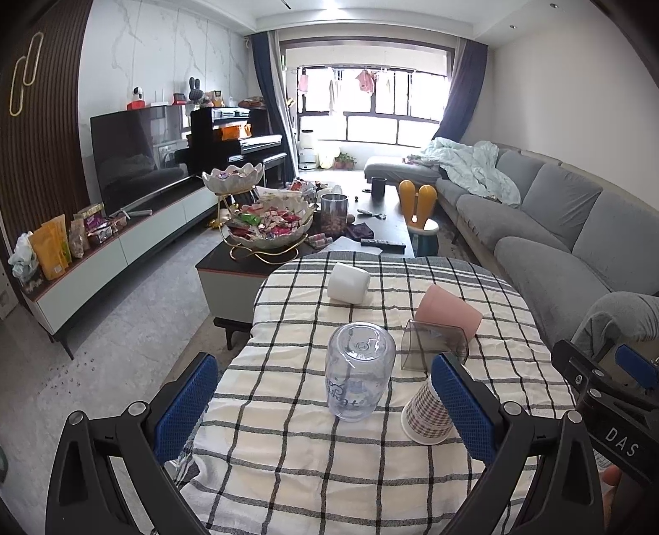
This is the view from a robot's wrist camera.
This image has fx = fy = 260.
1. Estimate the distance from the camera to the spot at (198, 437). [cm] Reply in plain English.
Roughly 23.8 centimetres from the viewpoint.
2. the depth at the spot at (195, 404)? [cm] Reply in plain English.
Roughly 7.5 centimetres from the viewpoint.
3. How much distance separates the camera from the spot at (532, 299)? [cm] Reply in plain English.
It's roughly 74.0 centimetres from the lens.
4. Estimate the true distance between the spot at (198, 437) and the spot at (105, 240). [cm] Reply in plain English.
Close to 139.5 centimetres.
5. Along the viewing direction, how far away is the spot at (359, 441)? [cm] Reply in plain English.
Approximately 25.2 centimetres.
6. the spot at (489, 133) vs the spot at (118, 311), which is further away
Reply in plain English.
The spot at (489, 133).
